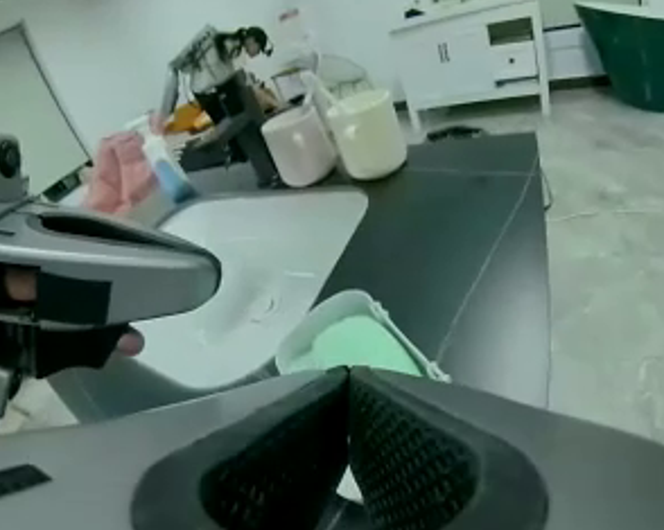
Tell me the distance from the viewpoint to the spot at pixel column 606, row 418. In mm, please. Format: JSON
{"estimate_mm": 691}

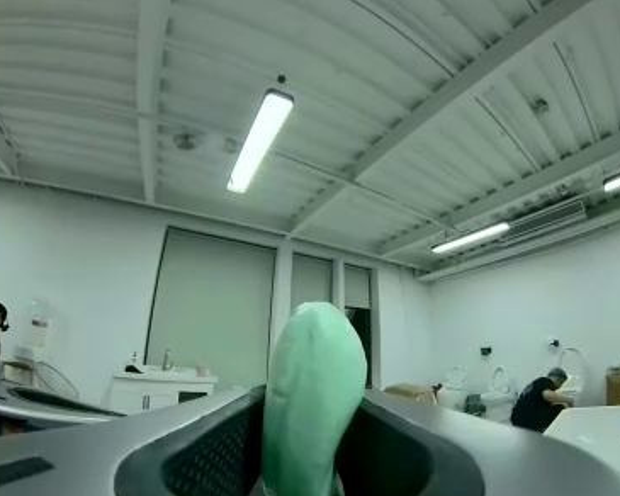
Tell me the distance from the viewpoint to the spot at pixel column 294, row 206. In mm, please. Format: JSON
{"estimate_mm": 3276}

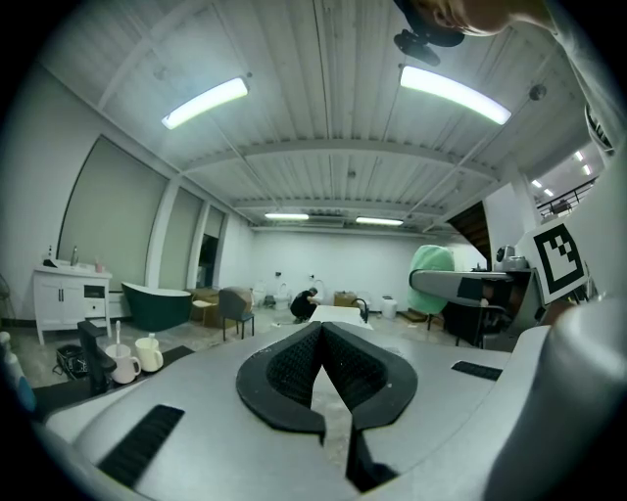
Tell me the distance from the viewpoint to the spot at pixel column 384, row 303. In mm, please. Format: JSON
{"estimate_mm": 3804}

